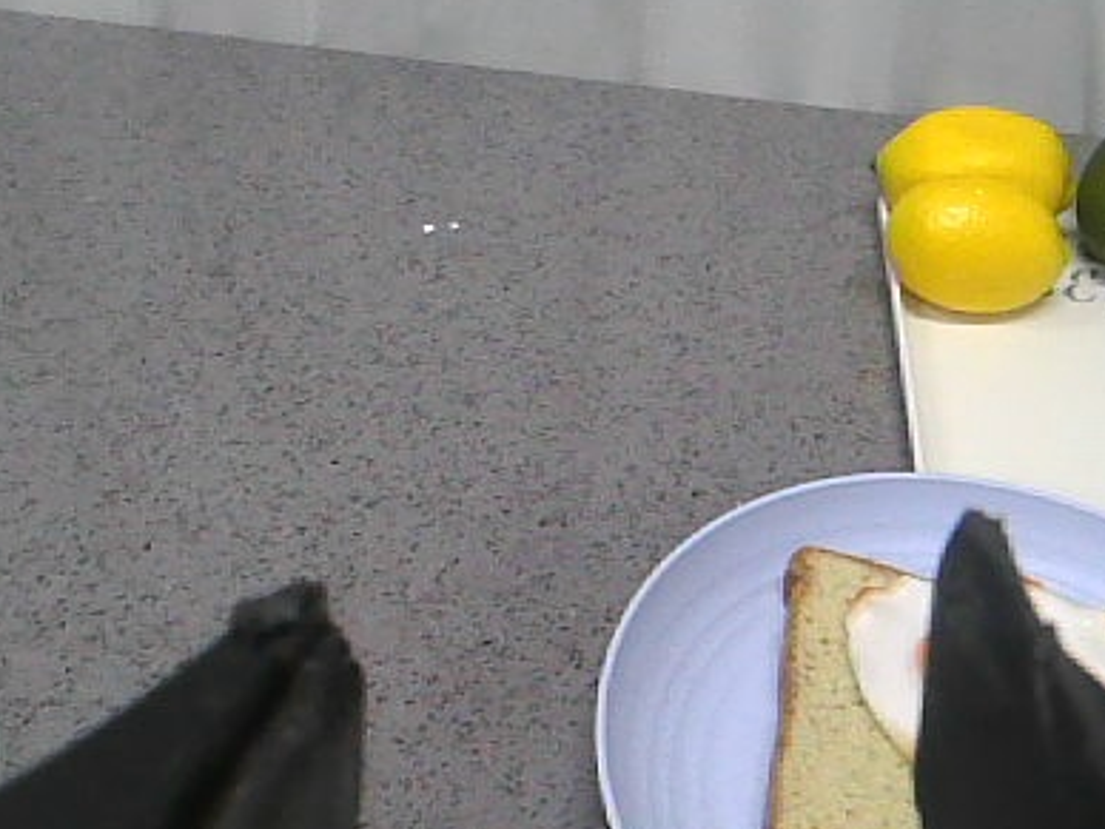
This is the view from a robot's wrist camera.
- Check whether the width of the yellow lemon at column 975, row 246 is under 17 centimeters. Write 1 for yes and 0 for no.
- 1
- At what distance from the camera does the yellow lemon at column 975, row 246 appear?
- about 57.7 centimeters
